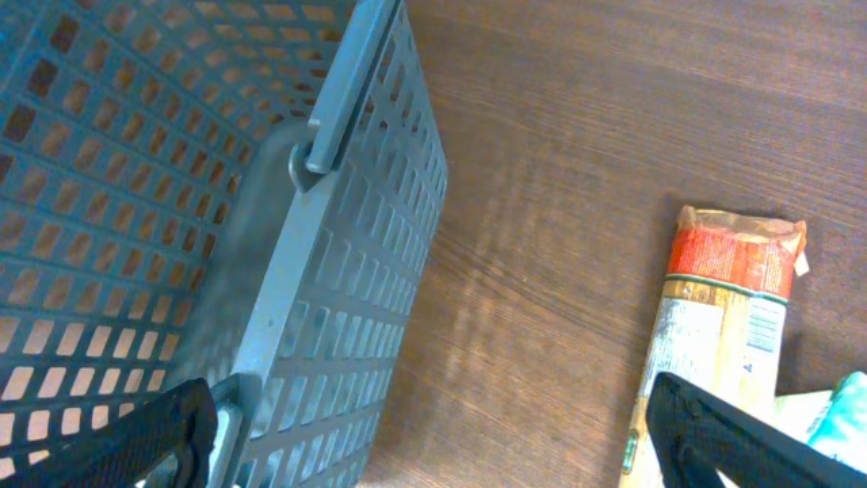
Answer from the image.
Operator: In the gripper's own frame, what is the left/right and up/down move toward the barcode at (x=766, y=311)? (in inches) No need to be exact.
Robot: right: 10 in, down: 5 in
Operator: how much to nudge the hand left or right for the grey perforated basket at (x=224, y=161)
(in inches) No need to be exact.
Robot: left: 9 in
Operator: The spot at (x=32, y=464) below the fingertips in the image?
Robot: yes
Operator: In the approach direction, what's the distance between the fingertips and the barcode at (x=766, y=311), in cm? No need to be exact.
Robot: approximately 20 cm
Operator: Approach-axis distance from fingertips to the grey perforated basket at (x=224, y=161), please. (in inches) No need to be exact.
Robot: approximately 15 in
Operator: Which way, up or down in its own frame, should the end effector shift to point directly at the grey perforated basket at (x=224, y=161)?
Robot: down
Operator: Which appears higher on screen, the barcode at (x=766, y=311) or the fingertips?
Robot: the barcode at (x=766, y=311)
